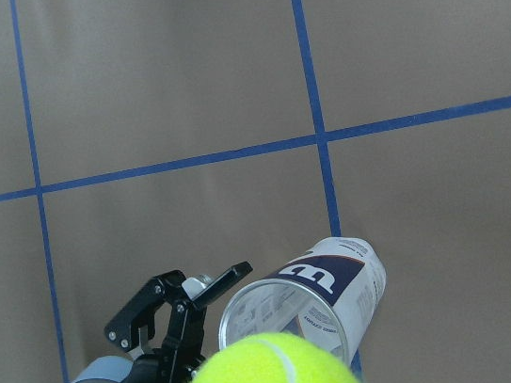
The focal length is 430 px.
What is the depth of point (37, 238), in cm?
61.0
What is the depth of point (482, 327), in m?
0.387
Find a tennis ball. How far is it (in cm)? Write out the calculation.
Location: (266, 366)
Edge pixels: (200, 367), (347, 367)
Size in pixels = 347 - 200 = 147 px
True size ≈ 5.0 cm
Distance = focal length * true size / size in pixels = 430 * 5.0 / 147 = 14.6 cm
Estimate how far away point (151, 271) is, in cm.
53.3
